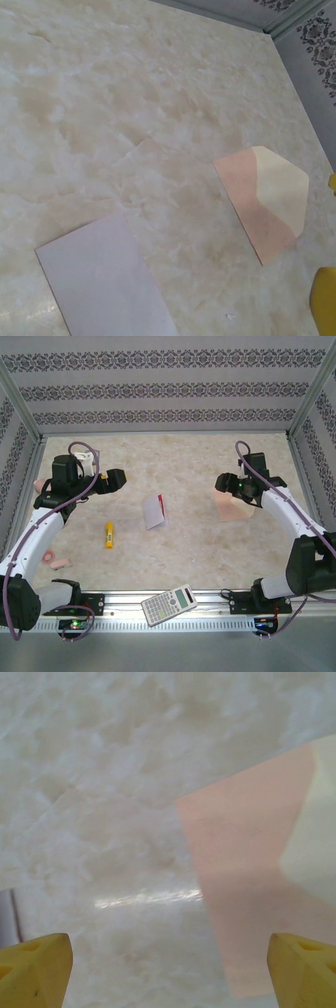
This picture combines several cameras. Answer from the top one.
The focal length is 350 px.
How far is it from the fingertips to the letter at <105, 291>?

~0.260 m

